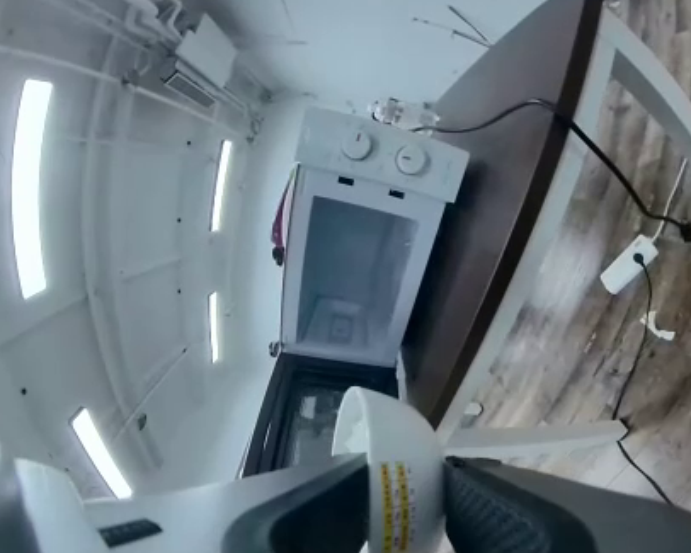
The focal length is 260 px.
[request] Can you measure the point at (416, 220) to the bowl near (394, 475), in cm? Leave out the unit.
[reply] 39.6
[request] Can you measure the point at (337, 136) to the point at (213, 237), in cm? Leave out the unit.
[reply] 475.1
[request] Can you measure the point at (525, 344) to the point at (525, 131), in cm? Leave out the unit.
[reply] 115.6
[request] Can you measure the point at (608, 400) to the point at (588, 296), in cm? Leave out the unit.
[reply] 41.6
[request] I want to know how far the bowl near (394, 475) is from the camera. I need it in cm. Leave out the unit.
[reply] 7.5
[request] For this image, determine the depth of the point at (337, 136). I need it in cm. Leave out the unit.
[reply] 35.3
